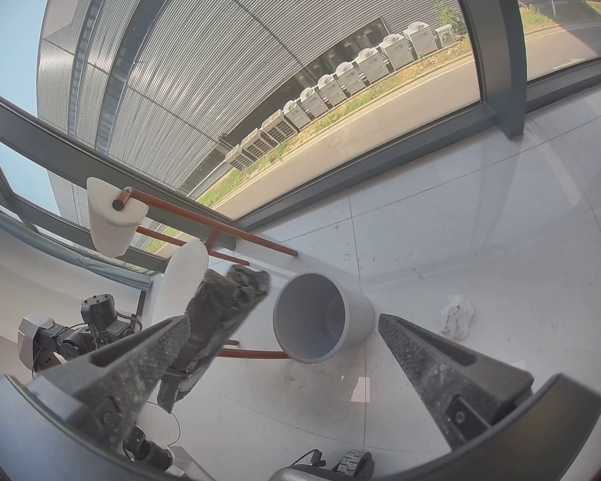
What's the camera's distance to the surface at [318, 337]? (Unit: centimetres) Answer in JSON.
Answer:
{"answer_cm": 59.6}
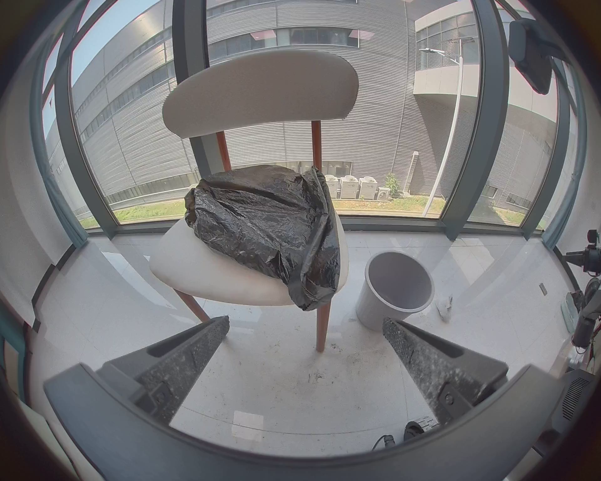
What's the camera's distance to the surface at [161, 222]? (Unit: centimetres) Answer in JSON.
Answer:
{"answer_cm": 99.1}
